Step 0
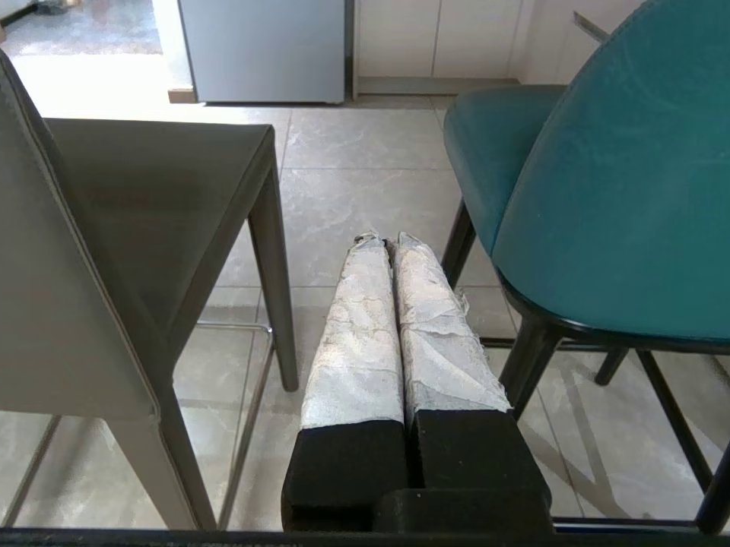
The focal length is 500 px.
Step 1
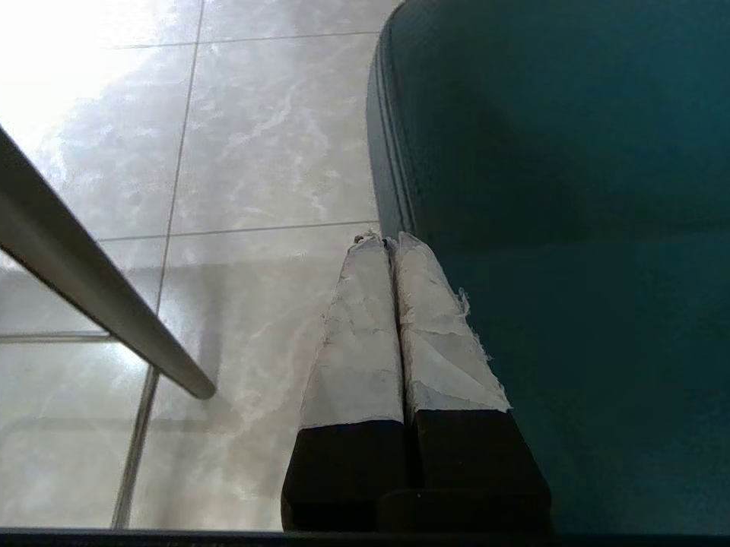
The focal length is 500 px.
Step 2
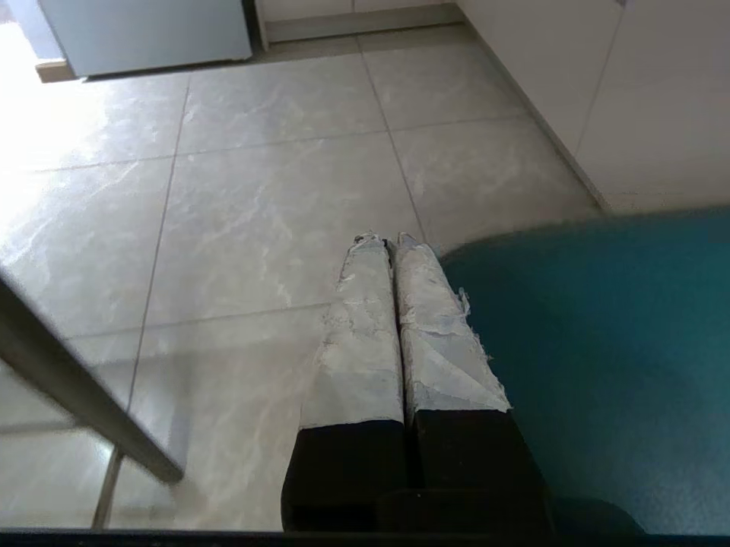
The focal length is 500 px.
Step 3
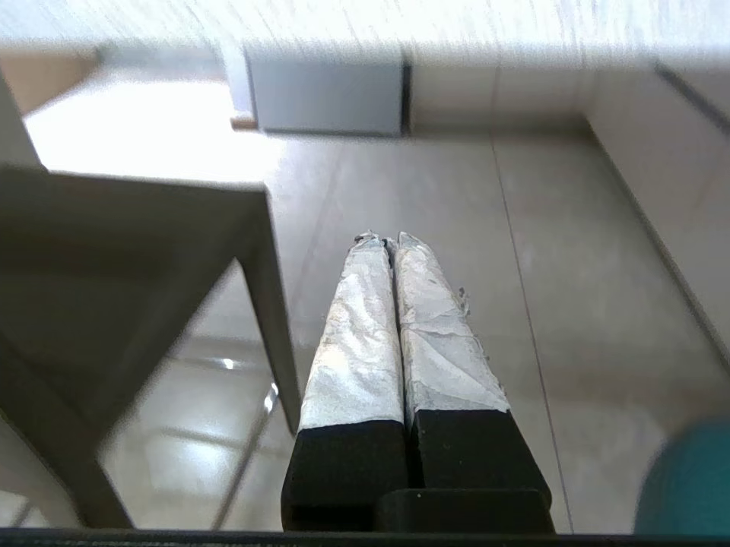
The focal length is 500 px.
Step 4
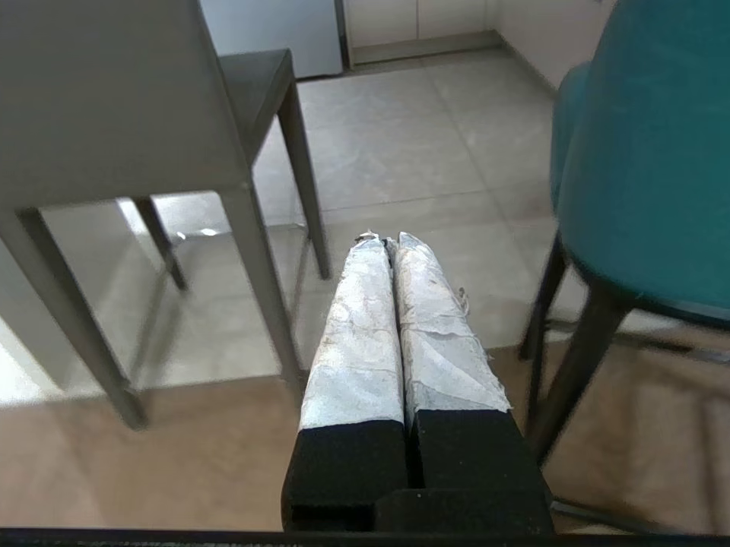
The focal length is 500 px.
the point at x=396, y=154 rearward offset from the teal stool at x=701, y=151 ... 147.6 cm
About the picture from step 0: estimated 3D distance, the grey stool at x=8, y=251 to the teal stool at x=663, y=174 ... 35.2 cm
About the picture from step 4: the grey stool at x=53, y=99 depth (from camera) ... 52.9 cm
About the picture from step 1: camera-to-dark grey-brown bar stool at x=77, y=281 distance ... 39.6 cm
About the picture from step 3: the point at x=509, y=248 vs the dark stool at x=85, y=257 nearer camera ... the dark stool at x=85, y=257
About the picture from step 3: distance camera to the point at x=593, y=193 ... 178.3 cm
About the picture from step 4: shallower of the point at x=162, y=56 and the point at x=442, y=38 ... the point at x=162, y=56
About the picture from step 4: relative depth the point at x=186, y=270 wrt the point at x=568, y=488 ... 49.8 cm
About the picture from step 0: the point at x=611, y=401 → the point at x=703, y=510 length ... 35.2 cm
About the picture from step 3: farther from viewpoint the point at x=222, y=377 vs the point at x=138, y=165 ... the point at x=138, y=165
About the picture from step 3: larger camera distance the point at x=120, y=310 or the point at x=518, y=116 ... the point at x=518, y=116
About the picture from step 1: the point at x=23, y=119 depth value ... 104.0 cm
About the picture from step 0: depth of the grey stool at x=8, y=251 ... 22.9 cm
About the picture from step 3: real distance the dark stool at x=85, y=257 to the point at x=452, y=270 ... 108.3 cm
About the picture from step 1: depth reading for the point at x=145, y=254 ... 88.5 cm
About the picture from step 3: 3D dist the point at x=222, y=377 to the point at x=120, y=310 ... 69.8 cm
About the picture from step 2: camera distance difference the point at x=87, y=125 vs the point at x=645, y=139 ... 58.0 cm
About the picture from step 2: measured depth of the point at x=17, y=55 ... 164.2 cm
